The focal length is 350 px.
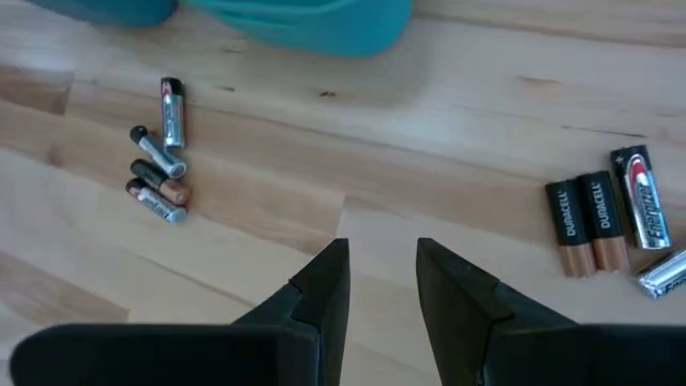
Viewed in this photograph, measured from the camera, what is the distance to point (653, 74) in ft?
0.563

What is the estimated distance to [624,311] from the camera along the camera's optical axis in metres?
0.172

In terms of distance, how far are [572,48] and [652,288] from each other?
4.94 inches

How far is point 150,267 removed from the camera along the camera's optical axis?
26.1cm

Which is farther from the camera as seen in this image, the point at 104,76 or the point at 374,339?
the point at 104,76

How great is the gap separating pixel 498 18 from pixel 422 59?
0.046 meters

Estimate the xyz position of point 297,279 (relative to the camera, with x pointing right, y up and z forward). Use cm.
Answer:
(-1.1, -1.8, 7.6)

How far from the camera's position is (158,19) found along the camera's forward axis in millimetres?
259

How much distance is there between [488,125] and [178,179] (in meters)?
0.214

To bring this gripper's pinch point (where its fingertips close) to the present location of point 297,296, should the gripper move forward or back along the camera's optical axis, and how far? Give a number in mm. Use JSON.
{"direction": "back", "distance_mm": 42}

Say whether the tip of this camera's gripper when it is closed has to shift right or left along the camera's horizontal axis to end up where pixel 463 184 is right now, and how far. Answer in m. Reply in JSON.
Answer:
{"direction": "right", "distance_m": 0.056}

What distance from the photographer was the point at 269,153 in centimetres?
23.4

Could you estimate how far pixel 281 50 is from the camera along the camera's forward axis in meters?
0.234

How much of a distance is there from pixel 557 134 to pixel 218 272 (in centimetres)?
22.9

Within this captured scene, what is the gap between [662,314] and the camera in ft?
0.547

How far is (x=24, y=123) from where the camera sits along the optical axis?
0.309 m

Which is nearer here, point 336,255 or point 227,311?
point 336,255

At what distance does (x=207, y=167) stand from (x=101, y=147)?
107 mm

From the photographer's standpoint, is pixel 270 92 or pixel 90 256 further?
pixel 90 256

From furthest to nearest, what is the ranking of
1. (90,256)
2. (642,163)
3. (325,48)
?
(90,256)
(325,48)
(642,163)

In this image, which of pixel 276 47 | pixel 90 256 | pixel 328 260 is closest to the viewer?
pixel 328 260

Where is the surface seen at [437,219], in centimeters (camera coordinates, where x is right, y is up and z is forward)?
(5.3, -1.3, 20.0)

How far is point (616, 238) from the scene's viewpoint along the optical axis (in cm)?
16.2

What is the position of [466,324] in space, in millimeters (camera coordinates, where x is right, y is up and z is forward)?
(24, -26, 69)

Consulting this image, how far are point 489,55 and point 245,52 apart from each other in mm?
160

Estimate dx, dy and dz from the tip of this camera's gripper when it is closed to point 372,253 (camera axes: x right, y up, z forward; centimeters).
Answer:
(0.5, -1.6, 10.2)

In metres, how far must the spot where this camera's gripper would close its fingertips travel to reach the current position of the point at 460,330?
0.041
